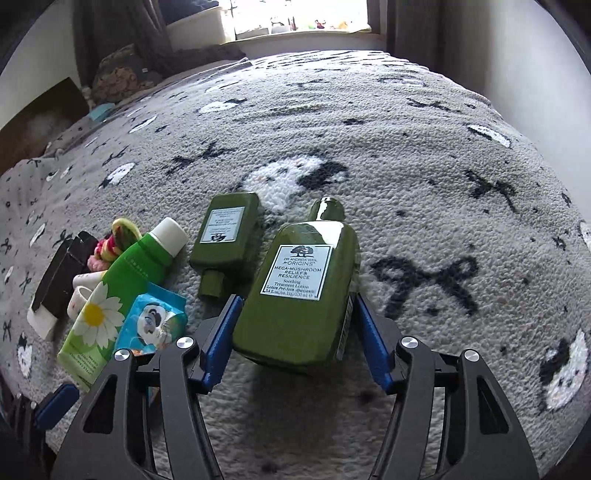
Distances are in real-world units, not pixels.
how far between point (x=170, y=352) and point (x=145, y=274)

Close to 0.101 metres.

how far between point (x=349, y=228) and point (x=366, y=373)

Close to 0.078 metres.

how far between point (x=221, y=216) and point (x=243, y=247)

Close to 0.033 metres.

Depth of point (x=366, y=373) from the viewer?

Roughly 0.100 metres from the viewpoint.

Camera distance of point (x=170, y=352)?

0.067 metres, roughly.

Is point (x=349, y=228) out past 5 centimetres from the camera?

yes

